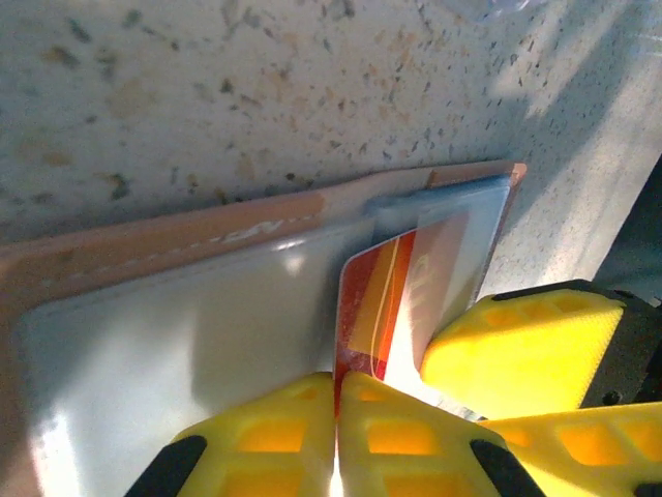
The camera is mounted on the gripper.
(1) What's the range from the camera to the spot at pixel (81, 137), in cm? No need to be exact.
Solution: Maybe 5 centimetres.
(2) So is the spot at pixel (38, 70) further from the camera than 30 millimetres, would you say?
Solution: Yep.
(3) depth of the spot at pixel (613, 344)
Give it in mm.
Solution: Depth: 128 millimetres.
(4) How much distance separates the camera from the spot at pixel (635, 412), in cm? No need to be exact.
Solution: I'd say 9 centimetres.
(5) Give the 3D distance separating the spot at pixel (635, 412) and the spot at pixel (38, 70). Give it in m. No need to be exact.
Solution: Roughly 0.12 metres.
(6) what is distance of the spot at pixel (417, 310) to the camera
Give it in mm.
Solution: Estimated at 114 millimetres.
